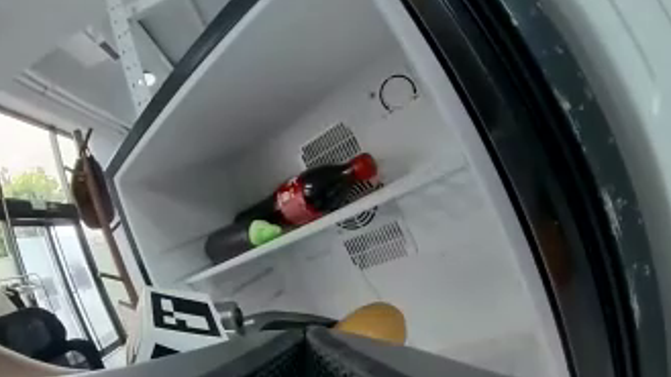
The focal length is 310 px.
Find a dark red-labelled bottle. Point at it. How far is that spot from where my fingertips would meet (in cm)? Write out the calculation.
Where the fingertips would meet: pixel (288, 320), depth ~ 10.7 cm
Dark red-labelled bottle: pixel (317, 192), depth ~ 35.3 cm
Forward = object depth - fingertip depth = 35.3 - 10.7 = 24.6 cm
Right of the fingertips ~ 1.8 cm
Down from the fingertips ~ -3.3 cm
Total distance = sqrt(forward**2 + right**2 + down**2) = sqrt(24.6**2 + 1.8**2 + (-3.3)**2) = 24.9 cm
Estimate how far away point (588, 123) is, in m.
0.083
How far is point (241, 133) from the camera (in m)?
0.400
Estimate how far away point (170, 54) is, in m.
1.069
